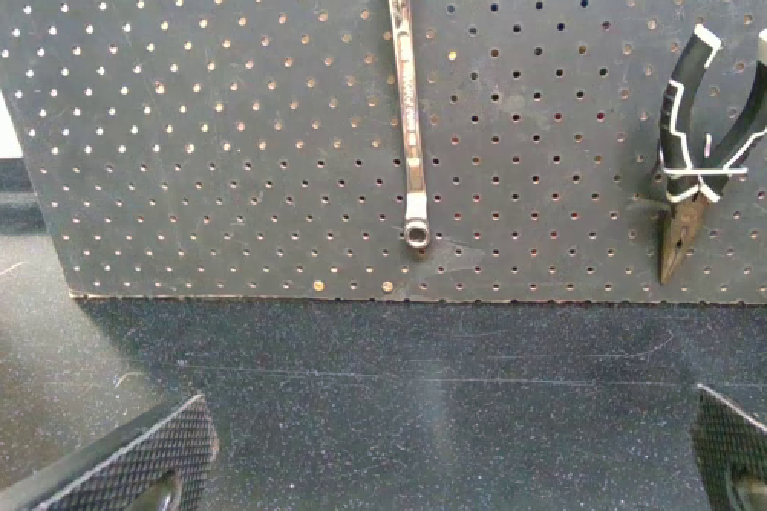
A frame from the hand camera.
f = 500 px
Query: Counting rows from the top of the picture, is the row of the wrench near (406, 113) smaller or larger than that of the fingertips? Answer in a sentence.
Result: The row number is smaller for the wrench near (406, 113).
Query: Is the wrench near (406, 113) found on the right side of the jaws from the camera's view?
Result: Nope
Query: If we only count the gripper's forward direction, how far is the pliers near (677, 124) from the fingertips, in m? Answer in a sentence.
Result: The forward distance from the fingertips along the gripper's pointing direction to the pliers near (677, 124) is 0.211 m.
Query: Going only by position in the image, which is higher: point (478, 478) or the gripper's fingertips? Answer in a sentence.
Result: In the image, the gripper's fingertips appear higher than point (478, 478).
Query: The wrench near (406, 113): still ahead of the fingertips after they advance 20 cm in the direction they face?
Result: Yep
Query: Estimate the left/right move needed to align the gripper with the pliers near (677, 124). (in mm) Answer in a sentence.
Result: To line the gripper up with the pliers near (677, 124), it needs to move 119 mm right.
